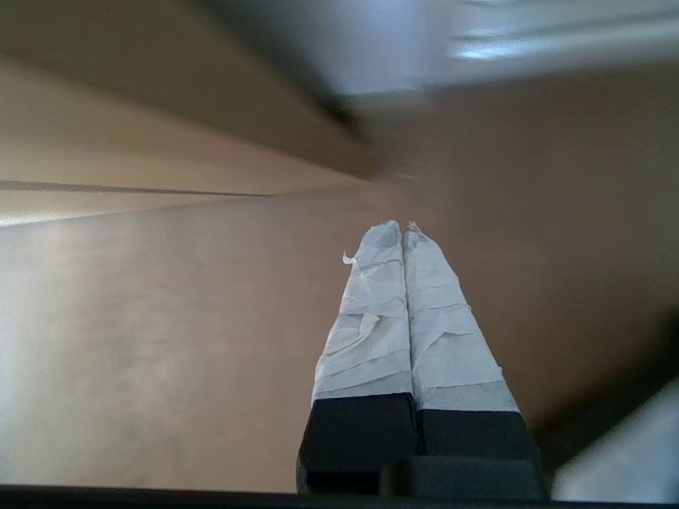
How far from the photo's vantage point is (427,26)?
371 millimetres

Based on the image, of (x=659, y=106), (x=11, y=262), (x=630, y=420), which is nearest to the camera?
(x=630, y=420)

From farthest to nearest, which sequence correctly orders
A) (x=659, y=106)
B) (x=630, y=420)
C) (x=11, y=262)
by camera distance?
(x=11, y=262)
(x=659, y=106)
(x=630, y=420)

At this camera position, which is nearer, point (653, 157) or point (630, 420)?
point (630, 420)

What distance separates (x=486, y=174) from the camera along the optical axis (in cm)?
62.5

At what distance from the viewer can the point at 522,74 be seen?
1.818 ft

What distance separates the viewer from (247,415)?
70.0 centimetres

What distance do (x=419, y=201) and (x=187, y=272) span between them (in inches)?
14.16

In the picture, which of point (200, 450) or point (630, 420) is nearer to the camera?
point (630, 420)

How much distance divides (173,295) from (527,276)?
520 millimetres

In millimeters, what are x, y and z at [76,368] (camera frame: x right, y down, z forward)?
(-417, 182, 735)

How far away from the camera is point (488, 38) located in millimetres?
548

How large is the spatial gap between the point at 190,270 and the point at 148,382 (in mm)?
193

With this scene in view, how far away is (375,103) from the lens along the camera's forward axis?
634 mm

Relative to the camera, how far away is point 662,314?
0.604 m

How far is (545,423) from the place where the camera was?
2.098ft

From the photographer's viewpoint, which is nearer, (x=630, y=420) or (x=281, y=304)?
(x=630, y=420)

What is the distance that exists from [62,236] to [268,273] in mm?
333

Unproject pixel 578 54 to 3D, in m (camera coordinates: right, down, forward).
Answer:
(0.285, -0.239, 0.536)

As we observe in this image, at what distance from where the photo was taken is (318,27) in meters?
0.329

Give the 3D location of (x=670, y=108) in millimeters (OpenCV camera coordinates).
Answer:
(434, -191, 581)

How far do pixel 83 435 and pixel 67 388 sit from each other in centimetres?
7.9

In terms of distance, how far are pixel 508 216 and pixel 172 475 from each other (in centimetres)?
64.6
